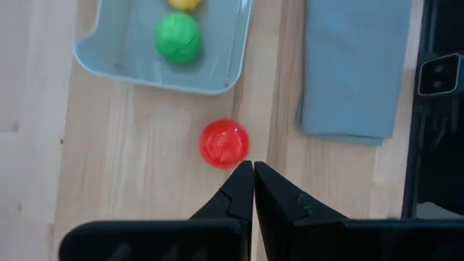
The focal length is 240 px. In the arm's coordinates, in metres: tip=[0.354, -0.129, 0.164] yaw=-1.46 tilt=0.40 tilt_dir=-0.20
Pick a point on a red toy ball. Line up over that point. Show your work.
Red toy ball: at (225, 140)
Spot straight below the gripper: (228, 155)
Error right in the picture ≈ -0.003 m
Error up in the picture ≈ 0.015 m
Picture right, in the arm's axes = (cos(yaw), sin(yaw)) = (cos(-1.46), sin(-1.46)) = (0.111, -0.994)
Picture up, in the arm's axes = (-sin(yaw), cos(yaw)) = (0.994, 0.111)
Move = error right × picture right + error up × picture up = -0.003 × (0.111, -0.994) + 0.015 × (0.994, 0.111) = (0.015, 0.005) m
Target = tip + move = (0.354, -0.129) + (0.015, 0.005) = (0.369, -0.124) m
Distance to move = √(0.015² + 0.005²) = 0.016 m
Already lined up (within 0.02 m)? 0.016 < 0.02, so yes
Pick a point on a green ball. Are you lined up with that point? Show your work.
Green ball: at (179, 42)
Spot straight below the gripper: (228, 155)
Error right in the picture ≈ -0.048 m
Error up in the picture ≈ 0.111 m
Picture right, in the arm's axes = (cos(yaw), sin(yaw)) = (cos(-1.46), sin(-1.46)) = (0.111, -0.994)
Picture up, in the arm's axes = (-sin(yaw), cos(yaw)) = (0.994, 0.111)
Move = error right × picture right + error up × picture up = -0.048 × (0.111, -0.994) + 0.111 × (0.994, 0.111) = (0.105, 0.060) m
Target = tip + move = (0.354, -0.129) + (0.105, 0.060) = (0.459, -0.069) m
Distance to move = √(0.105² + 0.060²) = 0.121 m
Lined up (within 0.02 m)? 0.121 ≥ 0.02, so no
